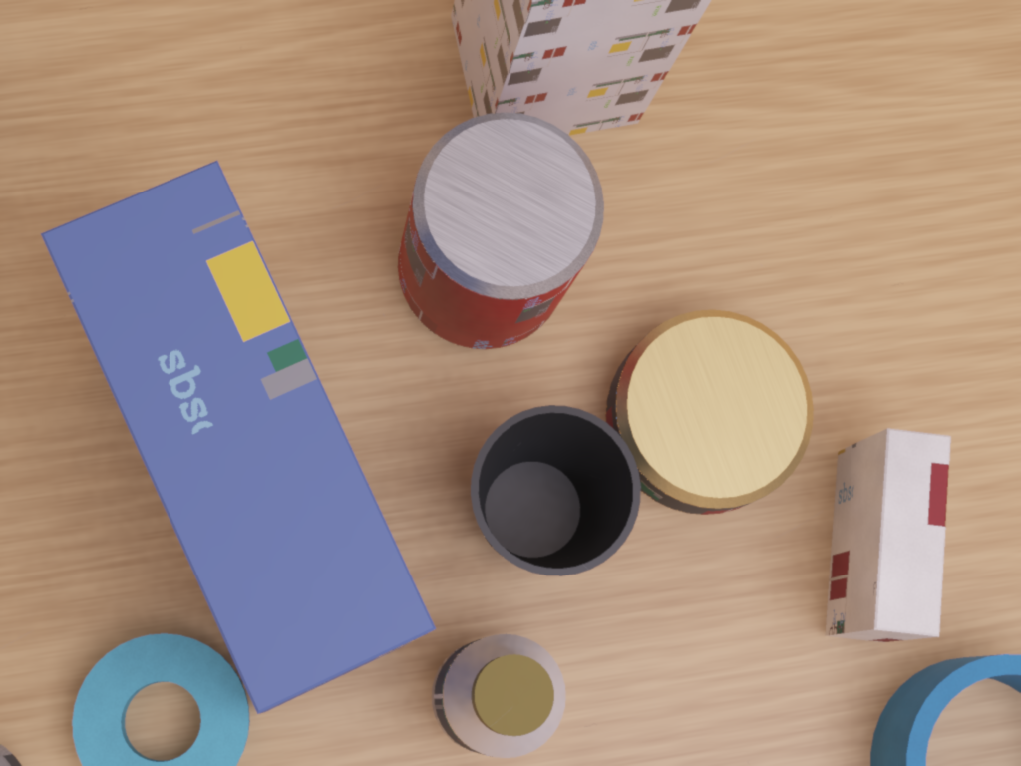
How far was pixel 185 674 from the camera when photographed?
0.753 metres

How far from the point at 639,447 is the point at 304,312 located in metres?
0.157

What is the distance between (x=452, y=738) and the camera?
760 millimetres

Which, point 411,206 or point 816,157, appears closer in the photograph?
point 411,206

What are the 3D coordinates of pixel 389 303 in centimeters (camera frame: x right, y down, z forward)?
(-5.3, -3.4, 80.8)

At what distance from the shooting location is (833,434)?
822mm

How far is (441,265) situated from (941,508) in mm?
225

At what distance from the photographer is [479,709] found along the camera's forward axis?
0.687 metres

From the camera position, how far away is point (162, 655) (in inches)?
29.65

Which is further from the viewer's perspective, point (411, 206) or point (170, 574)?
point (170, 574)

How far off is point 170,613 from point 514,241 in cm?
21.9

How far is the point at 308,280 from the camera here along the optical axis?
80.6 centimetres

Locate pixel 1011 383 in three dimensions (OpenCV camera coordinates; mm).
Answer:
(225, 0, 835)

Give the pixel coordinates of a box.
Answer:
(238,436)

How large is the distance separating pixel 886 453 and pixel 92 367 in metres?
0.334

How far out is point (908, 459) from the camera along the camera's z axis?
0.749 metres

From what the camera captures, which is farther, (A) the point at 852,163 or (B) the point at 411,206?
(A) the point at 852,163

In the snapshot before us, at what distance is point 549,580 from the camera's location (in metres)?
0.796

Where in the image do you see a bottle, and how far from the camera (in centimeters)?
[499, 696], 68.8 centimeters
